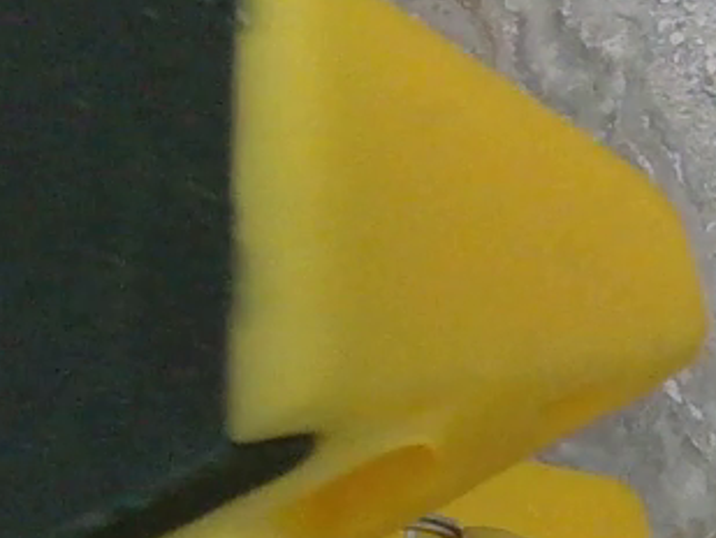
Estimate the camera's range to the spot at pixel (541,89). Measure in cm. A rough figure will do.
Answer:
About 26cm from the camera.
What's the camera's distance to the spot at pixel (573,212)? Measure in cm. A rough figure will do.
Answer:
6cm or so.
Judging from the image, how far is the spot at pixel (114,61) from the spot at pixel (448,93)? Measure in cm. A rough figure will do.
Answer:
approx 2cm
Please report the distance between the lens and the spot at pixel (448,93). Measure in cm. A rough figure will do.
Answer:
It's about 6cm away.
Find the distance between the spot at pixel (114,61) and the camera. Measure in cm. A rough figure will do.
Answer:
I'd estimate 6cm.
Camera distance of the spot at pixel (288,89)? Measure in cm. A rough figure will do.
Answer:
5cm or so.
